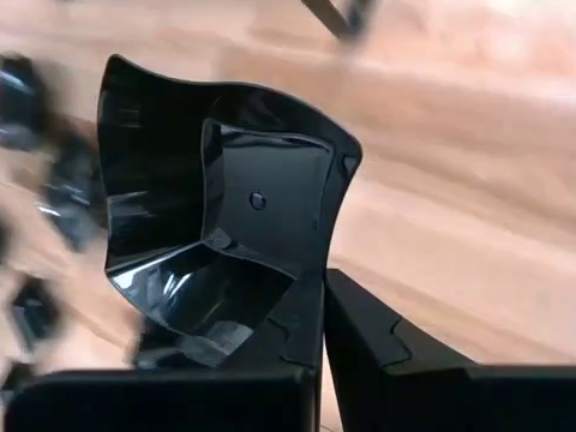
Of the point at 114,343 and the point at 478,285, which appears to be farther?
the point at 114,343

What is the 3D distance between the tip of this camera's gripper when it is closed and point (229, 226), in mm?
48

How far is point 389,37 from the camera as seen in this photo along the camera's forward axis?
226 millimetres

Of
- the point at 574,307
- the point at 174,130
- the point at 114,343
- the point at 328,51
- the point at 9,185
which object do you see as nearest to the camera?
the point at 174,130

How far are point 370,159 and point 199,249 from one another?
129 millimetres

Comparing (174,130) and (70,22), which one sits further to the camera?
(70,22)

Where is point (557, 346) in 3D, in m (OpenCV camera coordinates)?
(0.136, 0.066, 0.194)

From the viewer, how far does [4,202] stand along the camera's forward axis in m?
0.424

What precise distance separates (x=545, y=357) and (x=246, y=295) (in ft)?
0.535

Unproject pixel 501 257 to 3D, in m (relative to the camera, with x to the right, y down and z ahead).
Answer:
(0.113, 0.022, 0.204)

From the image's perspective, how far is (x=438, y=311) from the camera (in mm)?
220

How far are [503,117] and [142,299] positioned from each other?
0.196 metres

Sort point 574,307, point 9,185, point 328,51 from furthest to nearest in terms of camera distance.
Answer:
point 9,185 > point 328,51 > point 574,307

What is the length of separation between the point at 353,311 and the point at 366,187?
0.167 metres

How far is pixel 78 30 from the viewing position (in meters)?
0.356

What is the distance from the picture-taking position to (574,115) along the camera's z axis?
0.615 feet

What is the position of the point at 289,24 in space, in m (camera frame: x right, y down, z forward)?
(0.001, -0.126, 0.256)

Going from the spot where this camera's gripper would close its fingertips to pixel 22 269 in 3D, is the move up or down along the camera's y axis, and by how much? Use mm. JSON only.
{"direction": "down", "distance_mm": 39}

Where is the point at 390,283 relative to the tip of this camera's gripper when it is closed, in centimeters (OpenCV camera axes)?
(5.1, 2.2, 12.3)

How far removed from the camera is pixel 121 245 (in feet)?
0.504

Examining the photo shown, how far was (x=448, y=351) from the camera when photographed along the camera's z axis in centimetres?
6.3

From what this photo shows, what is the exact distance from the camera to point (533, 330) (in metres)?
0.199

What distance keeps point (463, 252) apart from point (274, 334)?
176mm

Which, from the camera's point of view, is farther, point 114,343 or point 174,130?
point 114,343

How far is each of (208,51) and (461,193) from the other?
20.4 centimetres

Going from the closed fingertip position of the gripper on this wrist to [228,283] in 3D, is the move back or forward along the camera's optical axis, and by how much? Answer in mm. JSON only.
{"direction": "forward", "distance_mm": 34}

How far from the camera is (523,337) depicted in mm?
201
